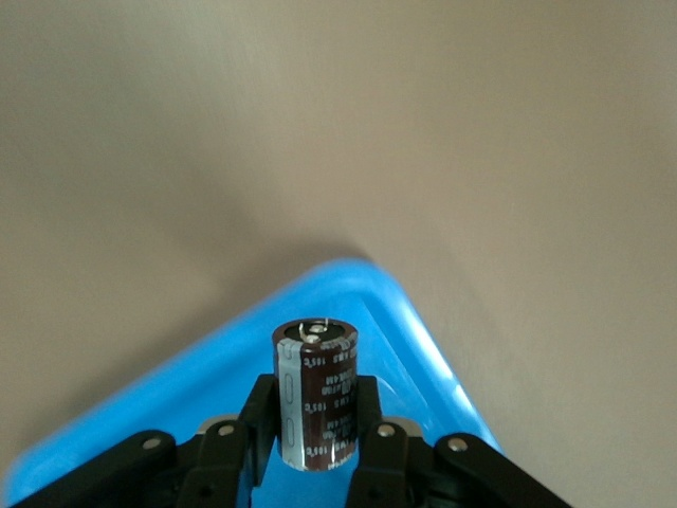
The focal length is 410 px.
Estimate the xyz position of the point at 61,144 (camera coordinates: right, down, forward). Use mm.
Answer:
(-167, -68, 242)

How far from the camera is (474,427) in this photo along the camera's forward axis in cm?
24.0

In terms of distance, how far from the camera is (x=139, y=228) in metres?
0.250

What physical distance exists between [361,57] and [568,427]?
28.1cm

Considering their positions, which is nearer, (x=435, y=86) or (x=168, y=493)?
(x=168, y=493)

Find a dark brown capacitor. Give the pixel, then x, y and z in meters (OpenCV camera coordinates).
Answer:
(315, 389), at (-0.008, 0.043, 0.133)

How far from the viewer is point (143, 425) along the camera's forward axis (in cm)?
26.1

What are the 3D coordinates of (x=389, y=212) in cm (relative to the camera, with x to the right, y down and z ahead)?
(3.0, -2.9, 25.8)

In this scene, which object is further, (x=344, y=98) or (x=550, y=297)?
(x=550, y=297)

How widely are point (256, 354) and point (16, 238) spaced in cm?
16.1

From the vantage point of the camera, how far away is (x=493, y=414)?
276 millimetres

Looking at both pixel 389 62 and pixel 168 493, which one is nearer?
pixel 168 493

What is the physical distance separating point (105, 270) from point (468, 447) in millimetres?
234

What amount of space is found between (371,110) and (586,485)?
11.68 inches

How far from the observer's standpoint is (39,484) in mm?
234

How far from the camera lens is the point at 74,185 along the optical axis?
9.63 inches

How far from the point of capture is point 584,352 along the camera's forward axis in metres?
0.276

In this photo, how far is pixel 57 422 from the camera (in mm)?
260
